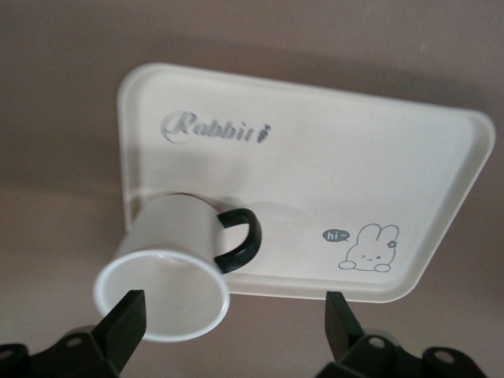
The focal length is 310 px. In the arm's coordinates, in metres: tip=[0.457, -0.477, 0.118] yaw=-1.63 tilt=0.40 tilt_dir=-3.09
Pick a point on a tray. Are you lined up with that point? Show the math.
Tray: pixel (356, 181)
Going straight down, the gripper lands at: (235, 193)
Offset right in the picture ~ 0.110 m
Offset up in the picture ~ 0.009 m
Picture right, in the arm's axes = (cos(yaw), sin(yaw)) = (cos(-1.63), sin(-1.63)) = (-0.059, -0.998)
Picture up, in the arm's axes = (-sin(yaw), cos(yaw)) = (0.998, -0.059)
Move = offset right * picture right + offset up * picture up = 0.110 * (-0.059, -0.998) + 0.009 * (0.998, -0.059) = (0.002, -0.110) m
Goal = tip + move = (0.457, -0.477) + (0.002, -0.110) = (0.459, -0.587) m
Distance to move = sqrt(0.002**2 + (-0.110)**2) = 0.110 m
Lined up (within 0.02 m)? 0.110 >= 0.02, so no
